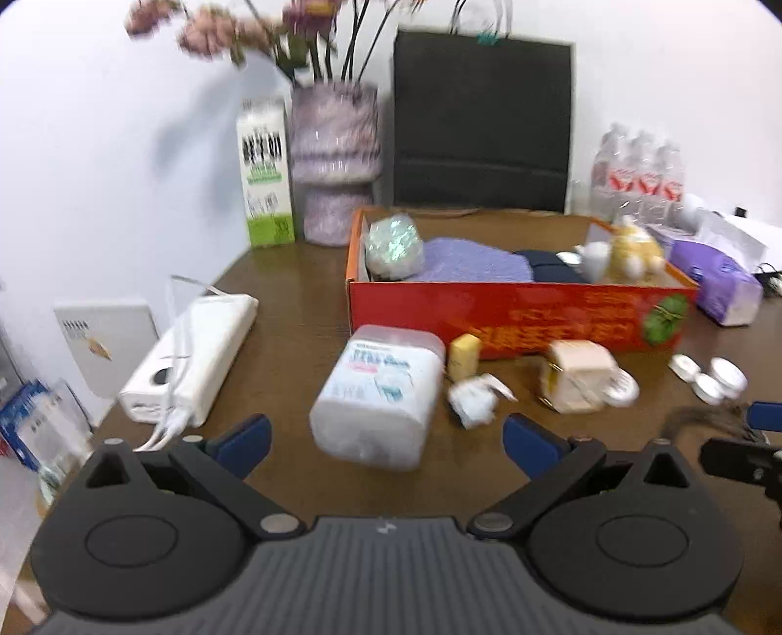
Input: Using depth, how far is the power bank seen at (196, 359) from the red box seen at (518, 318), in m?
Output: 0.238
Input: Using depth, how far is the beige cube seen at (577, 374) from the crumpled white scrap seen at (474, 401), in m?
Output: 0.071
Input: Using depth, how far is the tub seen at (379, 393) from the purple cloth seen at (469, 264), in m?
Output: 0.215
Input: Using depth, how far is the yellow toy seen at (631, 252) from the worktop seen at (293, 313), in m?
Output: 0.323
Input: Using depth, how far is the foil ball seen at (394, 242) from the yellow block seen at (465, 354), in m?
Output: 0.135
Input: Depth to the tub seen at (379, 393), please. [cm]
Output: 19.2
